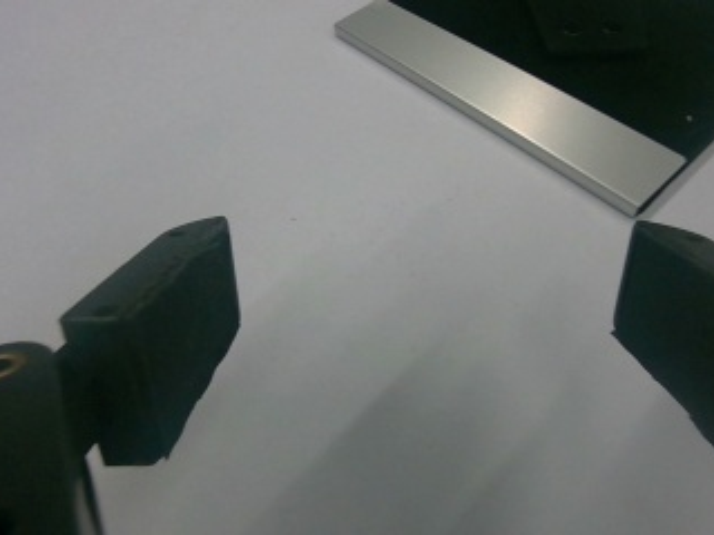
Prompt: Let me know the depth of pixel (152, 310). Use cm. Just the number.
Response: 7.4

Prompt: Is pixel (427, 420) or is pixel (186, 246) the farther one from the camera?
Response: pixel (427, 420)

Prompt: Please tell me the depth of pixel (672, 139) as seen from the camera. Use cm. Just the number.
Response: 16.7

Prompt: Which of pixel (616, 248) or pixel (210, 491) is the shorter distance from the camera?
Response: pixel (210, 491)

